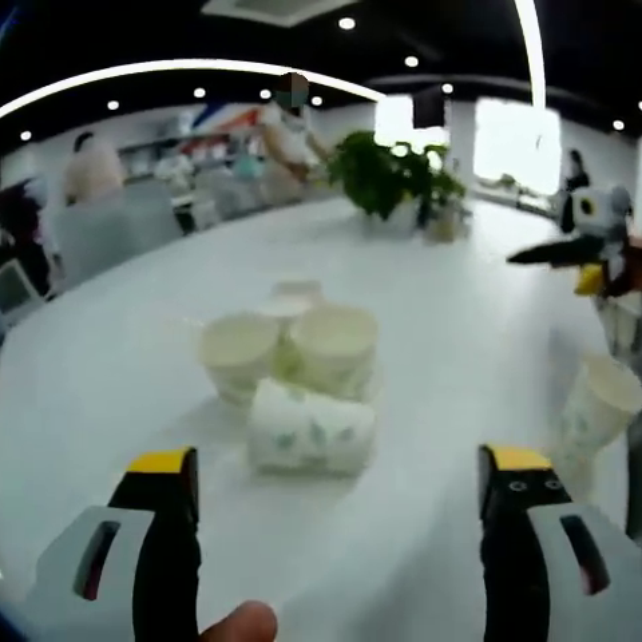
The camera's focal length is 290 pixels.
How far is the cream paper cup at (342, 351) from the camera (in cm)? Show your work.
Actual size ≈ 6.7 cm
Edge pixels: (293, 342), (374, 358)
Size in the image = √((374 - 293)² + (358 - 342)²) = 83 px
Distance from the camera = focal length · actual size / size in the image = 290 · 6.7 / 83 = 23.4 cm
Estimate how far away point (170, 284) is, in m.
0.551
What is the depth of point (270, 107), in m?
1.229
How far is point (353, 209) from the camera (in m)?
1.143
